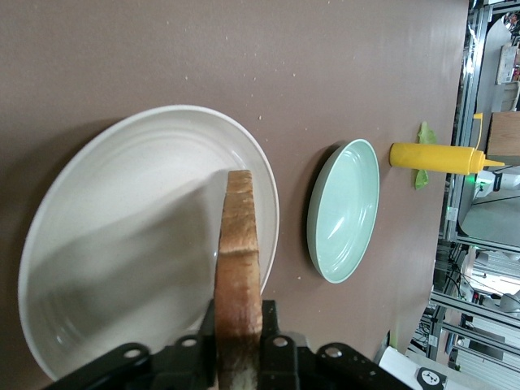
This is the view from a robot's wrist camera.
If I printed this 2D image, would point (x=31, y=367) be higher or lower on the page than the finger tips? Lower
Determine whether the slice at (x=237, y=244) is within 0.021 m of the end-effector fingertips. Nope
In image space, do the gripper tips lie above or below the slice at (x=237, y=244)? Below
